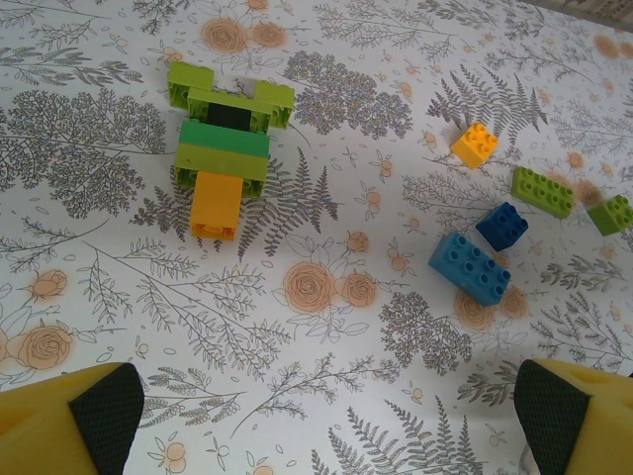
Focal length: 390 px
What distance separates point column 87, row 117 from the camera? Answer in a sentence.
It's 0.289 m away.
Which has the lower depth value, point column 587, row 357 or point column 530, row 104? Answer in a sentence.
Point column 587, row 357 is nearer the lens.
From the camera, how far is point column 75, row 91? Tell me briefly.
About 0.293 m from the camera.
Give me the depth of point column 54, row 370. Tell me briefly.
Estimated at 0.236 m.
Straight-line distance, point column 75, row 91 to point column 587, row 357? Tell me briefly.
Close to 0.488 m.
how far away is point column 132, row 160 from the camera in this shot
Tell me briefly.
Around 0.289 m.
